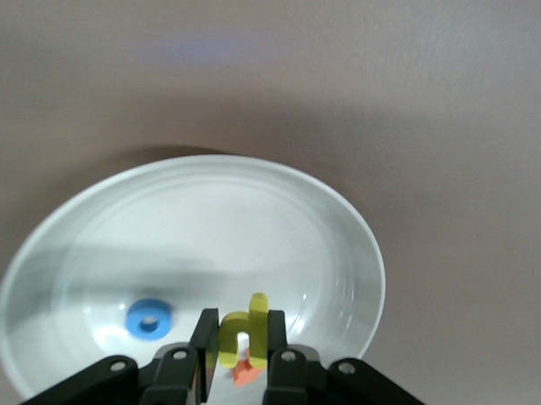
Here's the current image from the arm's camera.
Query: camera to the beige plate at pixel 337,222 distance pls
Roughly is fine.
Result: 19 centimeters, roughly.
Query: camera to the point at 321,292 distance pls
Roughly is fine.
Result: 22 centimeters, roughly.
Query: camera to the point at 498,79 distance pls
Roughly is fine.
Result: 19 centimeters, roughly.
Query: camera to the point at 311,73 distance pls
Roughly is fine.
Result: 16 centimeters, roughly.
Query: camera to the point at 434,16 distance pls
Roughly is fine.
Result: 17 centimeters, roughly.
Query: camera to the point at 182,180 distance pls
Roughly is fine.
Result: 16 centimeters, roughly.
